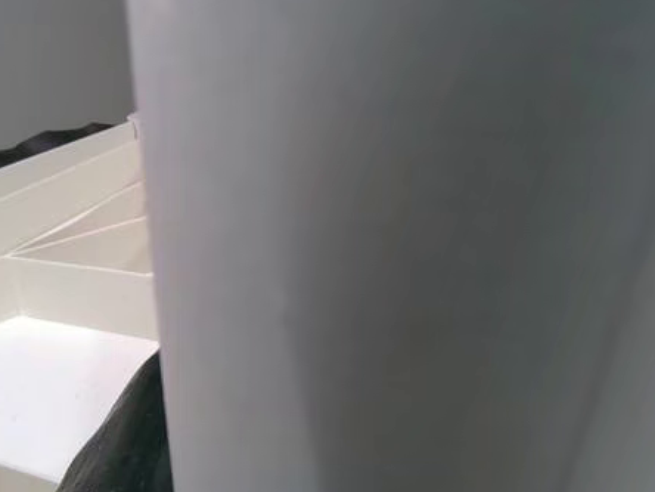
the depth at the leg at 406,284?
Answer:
0.049 meters.
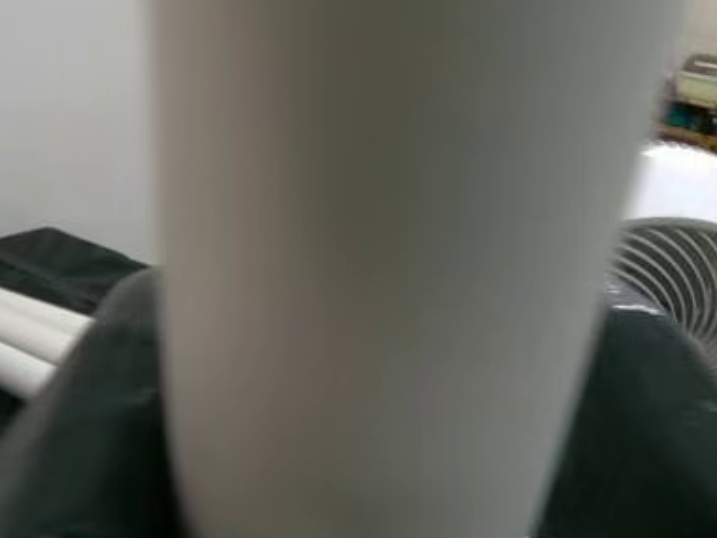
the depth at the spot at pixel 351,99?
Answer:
0.052 meters.
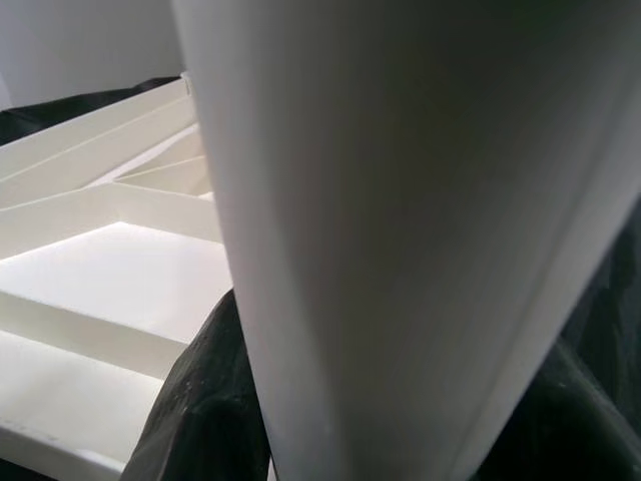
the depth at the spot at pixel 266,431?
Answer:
0.064 meters.
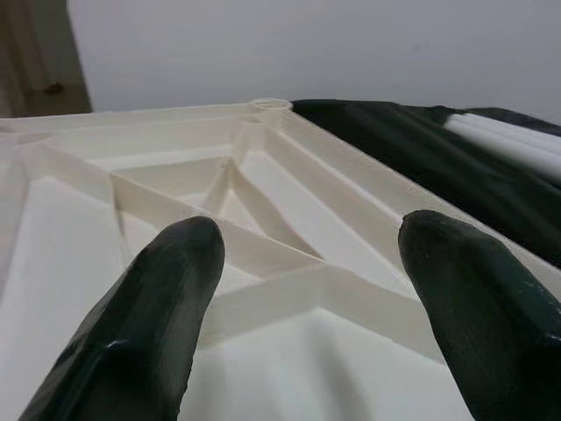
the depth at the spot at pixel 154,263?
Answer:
0.070 meters.
